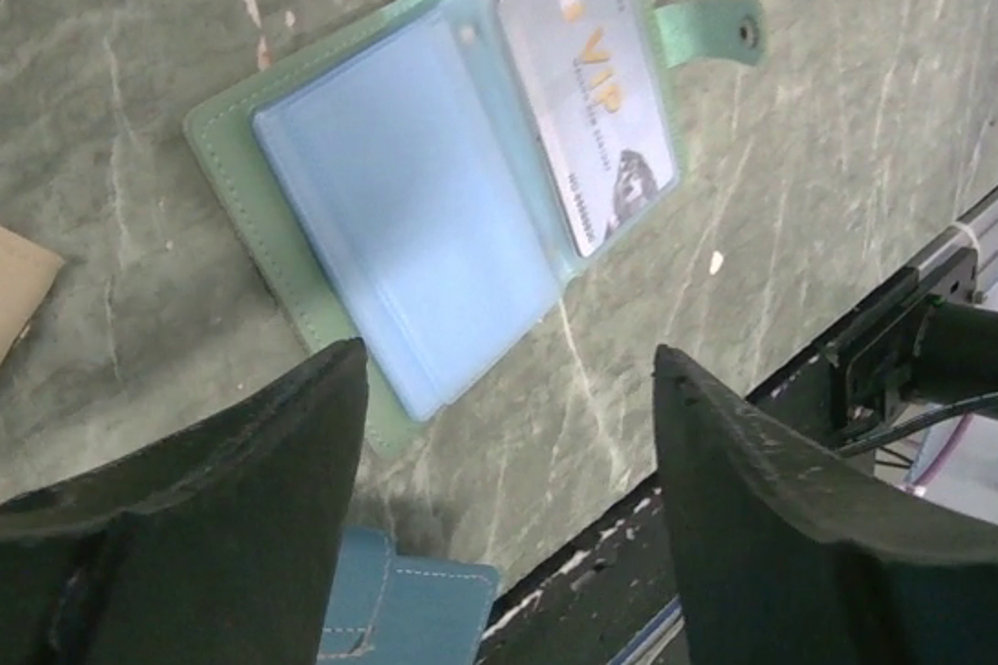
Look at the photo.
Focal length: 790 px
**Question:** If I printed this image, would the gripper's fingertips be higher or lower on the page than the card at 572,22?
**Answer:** Lower.

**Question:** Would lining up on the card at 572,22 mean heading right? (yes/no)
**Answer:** Yes.

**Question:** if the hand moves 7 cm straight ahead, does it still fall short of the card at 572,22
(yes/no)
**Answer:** Yes.

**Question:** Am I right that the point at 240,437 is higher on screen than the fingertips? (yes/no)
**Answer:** No.

